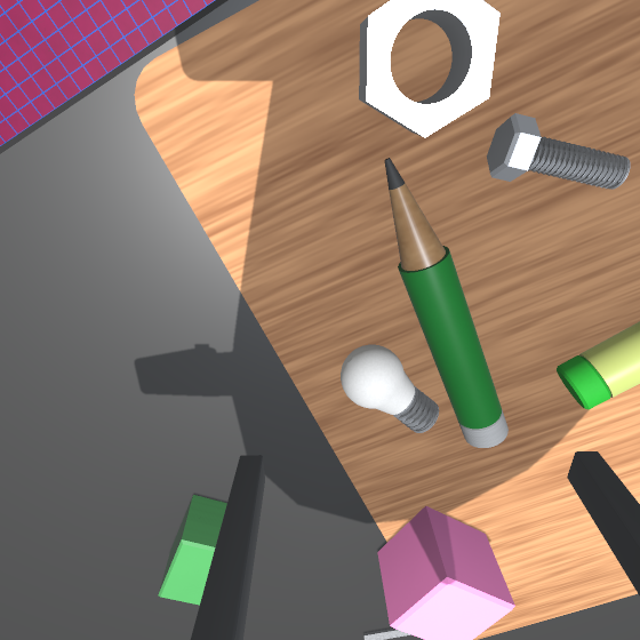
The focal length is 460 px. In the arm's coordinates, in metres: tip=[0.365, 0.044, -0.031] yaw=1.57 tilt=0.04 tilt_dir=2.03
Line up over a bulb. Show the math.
Bulb: pixel (386, 388)
Where the gripper would land: (386, 368)
Gap right in the picture ≈ 0.000 m
Gap up in the picture ≈ -0.006 m
Picture right, in the arm's axes = (cos(yaw), sin(yaw)) = (cos(1.57), sin(1.57)) = (0.001, 1.000)
Picture up, in the arm's axes = (-sin(yaw), cos(yaw)) = (-1.000, 0.001)
Move = gap right × picture right + gap up × picture up = 0.000 × (0.001, 1.000) + (-0.006) × (-1.000, 0.001) = (0.006, 0.000) m
Goal = tip + move = (0.365, 0.044) + (0.006, 0.000) = (0.371, 0.044) m
Distance to move = √(0.006² + 0.000²) = 0.006 m
Lined up before moving (within 0.02 m)? 0.006 < 0.02, so yes
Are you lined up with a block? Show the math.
Block: pixel (442, 580)
Where the gripper would land: (386, 368)
Gap right in the picture ≈ 0.023 m
Gap up in the picture ≈ -0.088 m
Picture right, in the arm's axes = (cos(yaw), sin(yaw)) = (cos(1.57), sin(1.57)) = (0.001, 1.000)
Picture up, in the arm's axes = (-sin(yaw), cos(yaw)) = (-1.000, 0.001)
Move = gap right × picture right + gap up × picture up = 0.023 × (0.001, 1.000) + (-0.088) × (-1.000, 0.001) = (0.088, 0.023) m
Goal = tip + move = (0.365, 0.044) + (0.088, 0.023) = (0.453, 0.067) m
Distance to move = √(0.088² + 0.023²) = 0.091 m
Lined up (within 0.02 m)? 0.091 ≥ 0.02, so no
